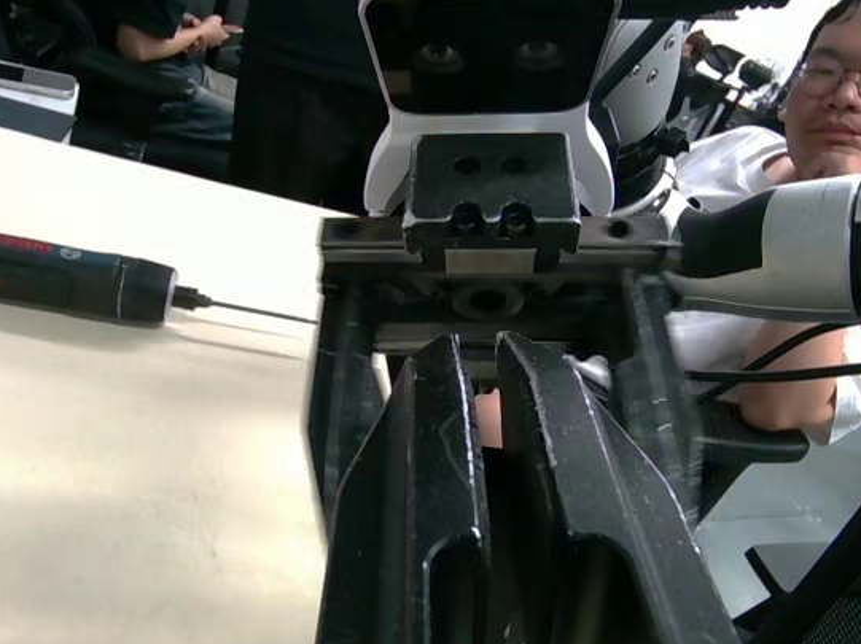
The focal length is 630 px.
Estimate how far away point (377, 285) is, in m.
0.141
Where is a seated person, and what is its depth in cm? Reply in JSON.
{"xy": [820, 88], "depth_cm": 81.1}
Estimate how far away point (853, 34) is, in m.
0.782
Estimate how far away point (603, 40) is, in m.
0.108
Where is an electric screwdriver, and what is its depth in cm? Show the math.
Location: (32, 271)
Opposite edges: (109, 318), (120, 255)
Apparent span = sqrt((120 - 109)^2 + (318 - 255)^2) = 64 px
Actual span: about 3.8 cm
Depth = focal length * actual span / apparent span = 630 * 3.8 / 64 = 37.4 cm
